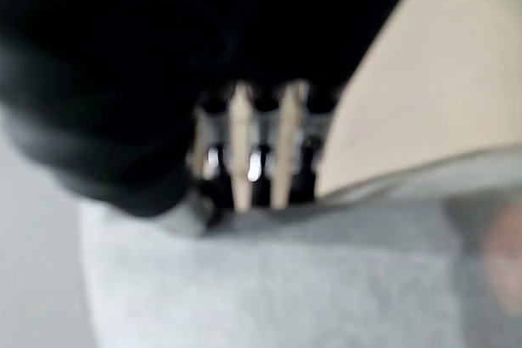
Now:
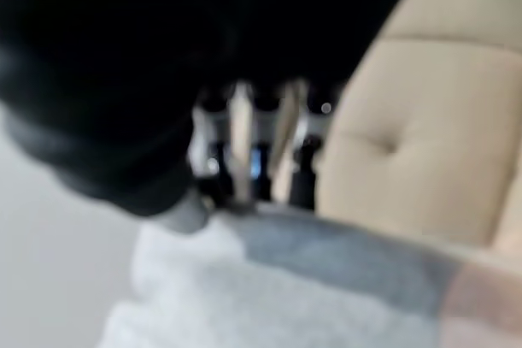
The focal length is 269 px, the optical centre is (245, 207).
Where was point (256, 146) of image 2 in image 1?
on the gripper
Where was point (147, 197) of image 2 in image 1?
on the gripper
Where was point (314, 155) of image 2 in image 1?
on the gripper
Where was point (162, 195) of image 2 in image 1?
on the gripper
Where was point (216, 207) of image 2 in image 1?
moved
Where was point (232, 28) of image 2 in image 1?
on the gripper
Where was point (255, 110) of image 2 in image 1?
on the gripper
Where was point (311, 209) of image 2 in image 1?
on the gripper
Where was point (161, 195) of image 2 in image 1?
on the gripper
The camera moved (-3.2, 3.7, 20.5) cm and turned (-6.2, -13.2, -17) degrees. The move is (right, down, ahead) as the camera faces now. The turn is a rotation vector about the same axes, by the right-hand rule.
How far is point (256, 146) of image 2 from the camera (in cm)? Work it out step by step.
Match in image 1: it moves with the camera, so can't triangulate
Depth ≈ 11.3 cm
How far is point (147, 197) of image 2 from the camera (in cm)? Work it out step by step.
Match in image 1: it moves with the camera, so can't triangulate
Depth ≈ 7.1 cm
